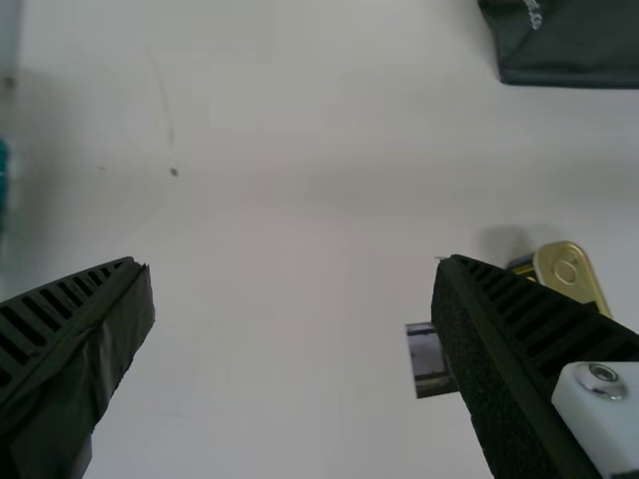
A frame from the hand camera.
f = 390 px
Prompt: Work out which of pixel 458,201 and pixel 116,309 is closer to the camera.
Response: Pixel 116,309

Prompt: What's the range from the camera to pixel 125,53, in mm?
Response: Roughly 365 mm

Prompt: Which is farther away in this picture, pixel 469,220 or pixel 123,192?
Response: Pixel 469,220

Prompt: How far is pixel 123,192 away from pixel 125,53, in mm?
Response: Roughly 142 mm

